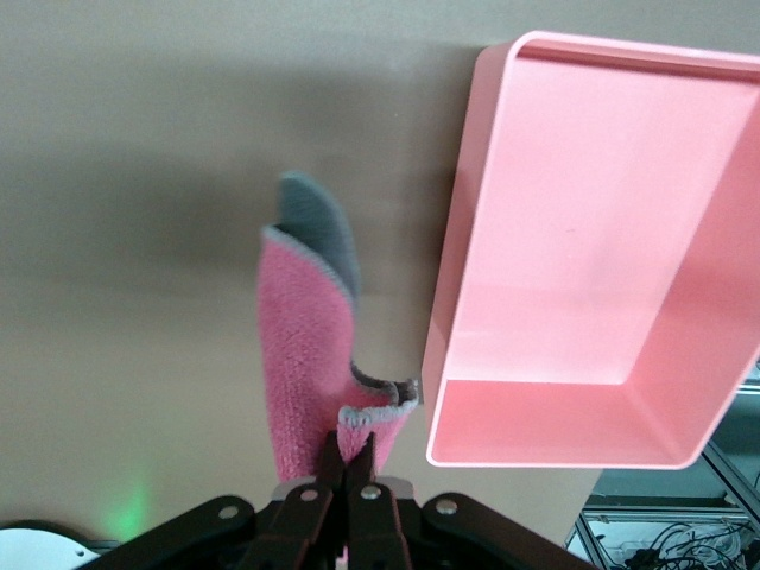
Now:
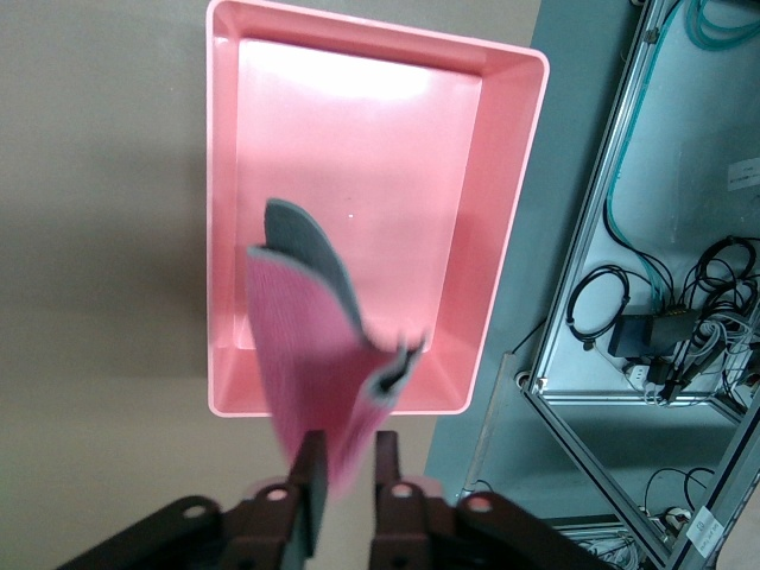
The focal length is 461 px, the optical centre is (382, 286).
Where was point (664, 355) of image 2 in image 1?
out of view
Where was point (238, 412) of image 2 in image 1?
[454, 464]
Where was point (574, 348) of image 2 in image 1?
hidden
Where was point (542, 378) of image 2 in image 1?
hidden
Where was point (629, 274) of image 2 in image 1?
out of view
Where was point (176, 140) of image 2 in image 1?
[394, 171]
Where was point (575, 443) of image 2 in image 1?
hidden
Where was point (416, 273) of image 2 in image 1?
[628, 307]
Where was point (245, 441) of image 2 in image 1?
[419, 461]
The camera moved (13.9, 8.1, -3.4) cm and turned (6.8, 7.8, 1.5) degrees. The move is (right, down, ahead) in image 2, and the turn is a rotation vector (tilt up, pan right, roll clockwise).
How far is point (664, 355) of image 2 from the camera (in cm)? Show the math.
Same point in image 1: out of view, so can't triangulate
Estimated depth ~ 150.7 cm
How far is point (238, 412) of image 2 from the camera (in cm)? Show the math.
Same point in image 1: (454, 464)
Lens distortion: small
With the camera's turn undone = (454, 464) rotated by (-6.8, -7.8, -1.5) degrees = (398, 526)
Disparity in x = 398 - 238 = 160 px
Pixels from centre = 398 - 382 = 16 px
Depth = (focal length * move right - pixels from centre * move ahead) / disparity = (461 * 13.9 - 16 * (-3.4)) / 160 = (6407.9 - (-54.4)) / 160 = 6462.3 / 160 = 40.4 cm
